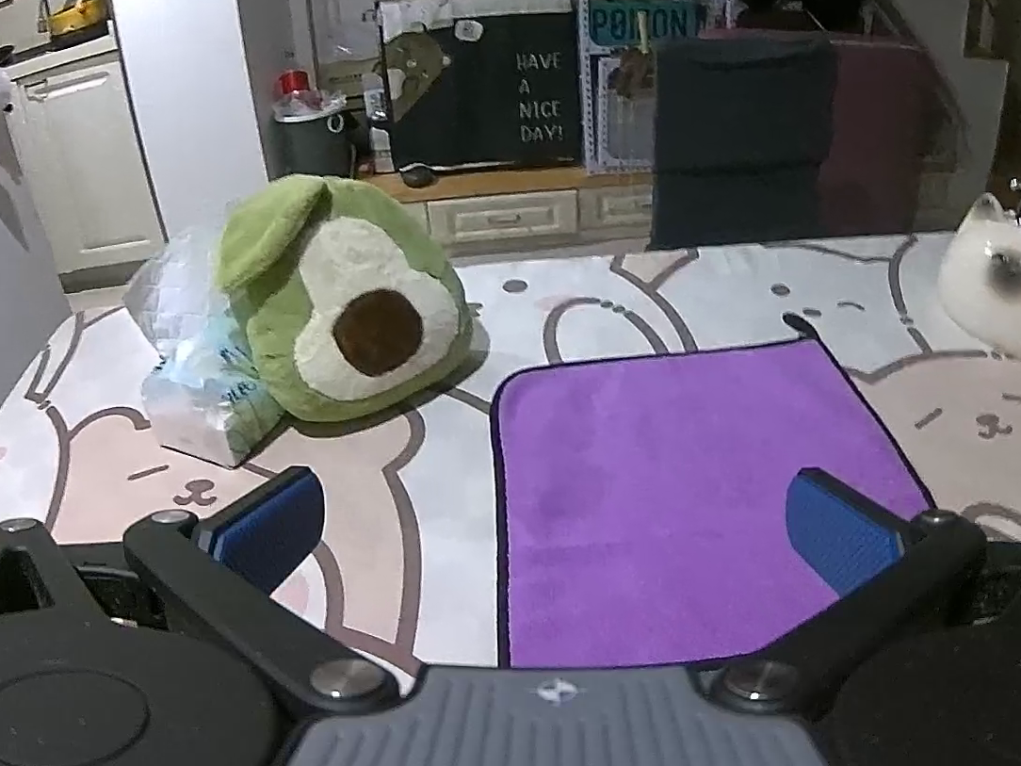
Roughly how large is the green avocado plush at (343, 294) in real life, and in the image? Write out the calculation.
Actual size ≈ 19.2 cm
Endpoints: (289, 176), (394, 404)
Size in pixels = √((394 - 289)² + (404 - 176)²) = 251 px
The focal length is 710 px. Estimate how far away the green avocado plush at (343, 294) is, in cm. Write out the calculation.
Distance from the camera = focal length · actual size / size in pixels = 710 · 19.2 / 251 = 54.3 cm
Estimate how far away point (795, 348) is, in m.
0.582
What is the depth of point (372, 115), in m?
2.275
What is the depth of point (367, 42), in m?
2.362
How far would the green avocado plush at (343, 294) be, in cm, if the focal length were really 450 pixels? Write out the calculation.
Distance from the camera = focal length · actual size / size in pixels = 450 · 19.2 / 251 = 34.4 cm
